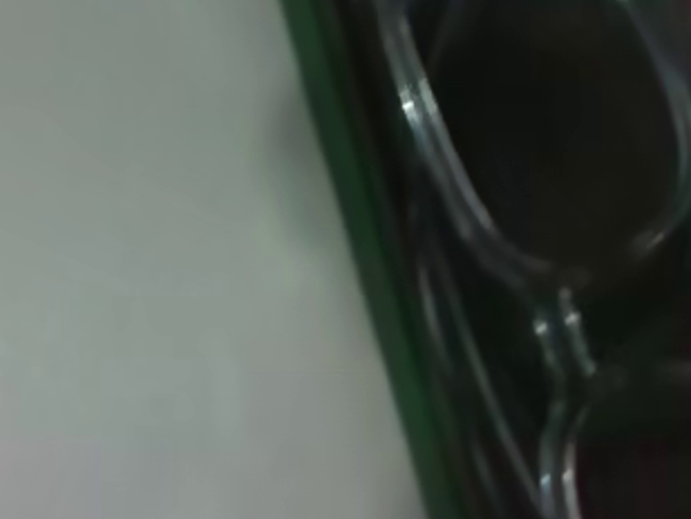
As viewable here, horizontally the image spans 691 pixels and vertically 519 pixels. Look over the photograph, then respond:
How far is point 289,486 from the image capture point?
22.2 cm

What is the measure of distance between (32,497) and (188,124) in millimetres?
66

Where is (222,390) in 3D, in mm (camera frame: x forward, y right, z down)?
(221, -20, 21)

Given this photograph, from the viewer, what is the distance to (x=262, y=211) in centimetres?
22.7

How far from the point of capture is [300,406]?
224mm

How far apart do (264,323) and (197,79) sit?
0.140 feet

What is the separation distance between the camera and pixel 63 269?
8.49 inches

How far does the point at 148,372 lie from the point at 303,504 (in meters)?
0.033

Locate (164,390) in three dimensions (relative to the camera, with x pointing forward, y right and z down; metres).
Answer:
(0.218, -0.029, 0.021)

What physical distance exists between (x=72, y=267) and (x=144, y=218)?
1.4cm

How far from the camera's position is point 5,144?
0.216m

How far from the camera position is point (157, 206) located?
22.2 cm

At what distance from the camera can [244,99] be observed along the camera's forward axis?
22.9cm

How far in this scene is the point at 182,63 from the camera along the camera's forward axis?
22.7cm

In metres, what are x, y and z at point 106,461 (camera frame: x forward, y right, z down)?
(0.213, -0.038, 0.032)

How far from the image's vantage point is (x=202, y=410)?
0.719ft

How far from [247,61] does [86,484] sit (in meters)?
0.076
